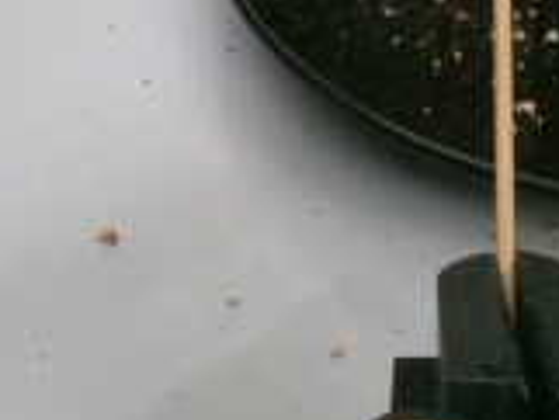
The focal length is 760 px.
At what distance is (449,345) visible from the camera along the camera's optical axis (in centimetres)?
8.1

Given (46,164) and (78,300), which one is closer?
(78,300)

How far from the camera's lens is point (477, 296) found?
0.299 feet

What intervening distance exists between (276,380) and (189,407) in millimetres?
17

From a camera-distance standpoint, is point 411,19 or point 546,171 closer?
point 546,171

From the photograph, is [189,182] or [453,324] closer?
[453,324]

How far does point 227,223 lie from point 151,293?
2.3 centimetres

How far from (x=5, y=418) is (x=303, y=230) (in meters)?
0.068

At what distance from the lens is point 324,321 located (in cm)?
15.4

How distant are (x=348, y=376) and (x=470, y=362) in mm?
71

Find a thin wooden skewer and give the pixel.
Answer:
[501, 85]

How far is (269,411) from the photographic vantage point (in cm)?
14.3

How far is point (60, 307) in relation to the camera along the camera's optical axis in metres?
0.162

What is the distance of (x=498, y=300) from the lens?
0.090 meters

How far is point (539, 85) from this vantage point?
17.7 centimetres

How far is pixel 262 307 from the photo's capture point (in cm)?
15.8

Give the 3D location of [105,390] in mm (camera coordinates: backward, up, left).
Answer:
(-149, -35, 32)

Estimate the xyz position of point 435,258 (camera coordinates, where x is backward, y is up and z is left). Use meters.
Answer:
(-0.162, -0.011, -0.034)
